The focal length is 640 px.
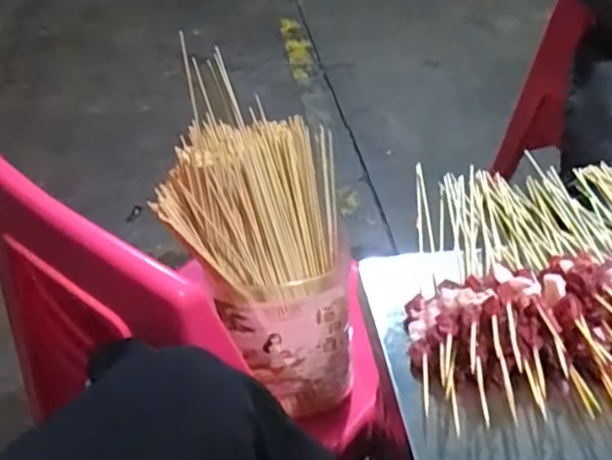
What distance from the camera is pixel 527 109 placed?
4.306 feet

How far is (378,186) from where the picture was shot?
172.5cm

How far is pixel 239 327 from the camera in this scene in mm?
618

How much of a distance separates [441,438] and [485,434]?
31mm

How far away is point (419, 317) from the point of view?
0.494 m

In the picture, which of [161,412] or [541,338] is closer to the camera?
[161,412]

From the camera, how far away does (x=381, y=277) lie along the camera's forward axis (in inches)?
23.51

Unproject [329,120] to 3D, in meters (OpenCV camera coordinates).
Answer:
(0.064, -0.301, 1.762)

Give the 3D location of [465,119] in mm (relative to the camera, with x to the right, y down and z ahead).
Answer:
(450, -311, 1802)

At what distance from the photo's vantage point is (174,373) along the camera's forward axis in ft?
1.279

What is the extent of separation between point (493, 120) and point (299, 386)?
1.351m

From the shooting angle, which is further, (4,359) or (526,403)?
(4,359)

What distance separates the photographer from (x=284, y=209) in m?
0.656

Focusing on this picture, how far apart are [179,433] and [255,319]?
22.8cm

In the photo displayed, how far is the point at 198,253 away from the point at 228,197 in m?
0.064

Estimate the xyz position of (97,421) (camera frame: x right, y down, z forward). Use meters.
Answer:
(-0.123, 0.113, 0.382)

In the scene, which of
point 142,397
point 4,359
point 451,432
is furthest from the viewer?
point 4,359

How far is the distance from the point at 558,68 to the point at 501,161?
221 mm

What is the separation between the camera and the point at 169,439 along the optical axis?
38.9cm

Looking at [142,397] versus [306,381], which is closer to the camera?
[142,397]

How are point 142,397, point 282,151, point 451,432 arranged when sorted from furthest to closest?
point 282,151 > point 451,432 > point 142,397

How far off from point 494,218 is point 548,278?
12.5 centimetres

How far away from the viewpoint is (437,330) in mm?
468
